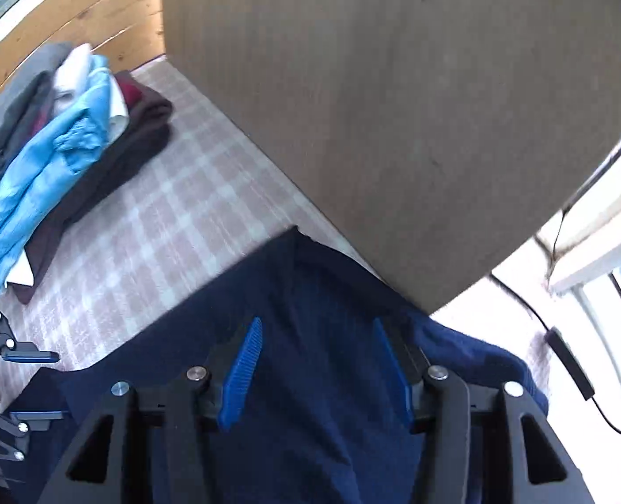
So how far away from us is the surface at (352,333) in this picture, in inches? A rough figure will do. -> around 7 inches
distance from the surface at (526,302) to the surface at (449,117), in inches? A rough figure will do. -> around 7 inches
the depth at the surface at (486,214), in inches? A rough figure will do. -> around 4 inches
From where the camera stands, is the surface at (449,117) or the surface at (128,321) closer? -> the surface at (449,117)
Is the surface at (414,183) more than 4 inches from where the picture was taken? Answer yes or no. -> yes
Distance of the surface at (149,374) from the lens, in inches? A rough figure will do. -> around 6 inches
